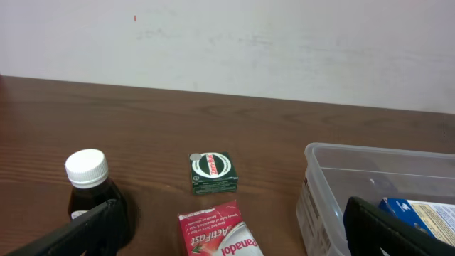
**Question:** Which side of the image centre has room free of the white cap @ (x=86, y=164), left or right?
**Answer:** right

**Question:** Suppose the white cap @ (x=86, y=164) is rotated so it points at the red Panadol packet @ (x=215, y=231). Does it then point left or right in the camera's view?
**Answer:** right

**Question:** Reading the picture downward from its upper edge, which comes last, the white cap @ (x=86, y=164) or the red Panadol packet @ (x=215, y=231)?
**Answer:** the red Panadol packet

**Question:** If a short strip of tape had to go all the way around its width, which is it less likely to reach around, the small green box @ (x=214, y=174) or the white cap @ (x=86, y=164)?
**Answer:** the small green box

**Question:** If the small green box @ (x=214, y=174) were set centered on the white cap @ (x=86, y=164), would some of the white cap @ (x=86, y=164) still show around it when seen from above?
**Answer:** no

